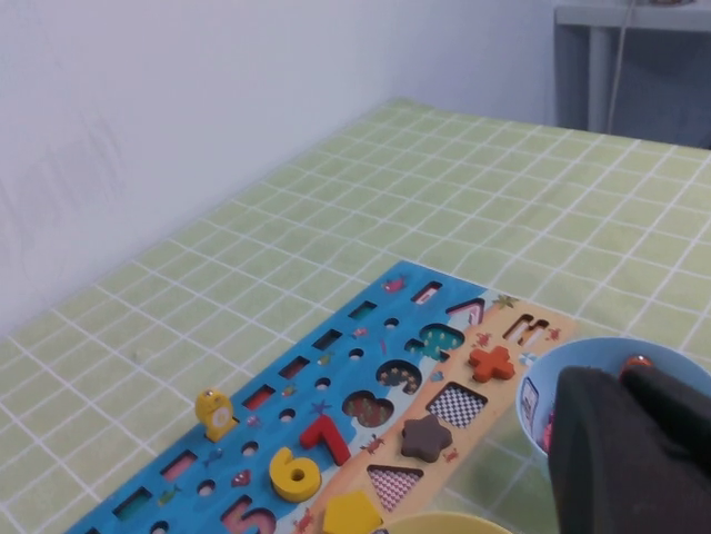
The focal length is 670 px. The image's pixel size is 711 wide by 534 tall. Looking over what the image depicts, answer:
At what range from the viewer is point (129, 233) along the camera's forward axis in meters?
0.752

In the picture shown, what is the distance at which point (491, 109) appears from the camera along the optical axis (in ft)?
3.909

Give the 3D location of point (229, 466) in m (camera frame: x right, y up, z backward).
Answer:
(-0.088, -0.133, -0.469)

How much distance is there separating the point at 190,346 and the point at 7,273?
217 millimetres

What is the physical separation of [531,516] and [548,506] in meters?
0.012

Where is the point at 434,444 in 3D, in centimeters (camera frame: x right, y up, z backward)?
(5.0, -11.1, -44.0)

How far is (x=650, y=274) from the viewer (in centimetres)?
56.3

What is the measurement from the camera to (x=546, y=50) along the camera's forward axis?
1275 mm

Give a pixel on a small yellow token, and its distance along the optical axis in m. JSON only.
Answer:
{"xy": [216, 413], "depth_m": 0.484}

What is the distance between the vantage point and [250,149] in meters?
0.838

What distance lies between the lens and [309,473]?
1.442 ft

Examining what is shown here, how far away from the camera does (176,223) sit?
0.792 m

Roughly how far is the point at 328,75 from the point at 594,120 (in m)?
0.752

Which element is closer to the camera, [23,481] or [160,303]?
[23,481]

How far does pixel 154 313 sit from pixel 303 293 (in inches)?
5.96

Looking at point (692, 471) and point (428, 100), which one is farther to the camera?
point (428, 100)

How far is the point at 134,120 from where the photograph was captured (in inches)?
28.50

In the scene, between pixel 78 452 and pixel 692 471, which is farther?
pixel 78 452
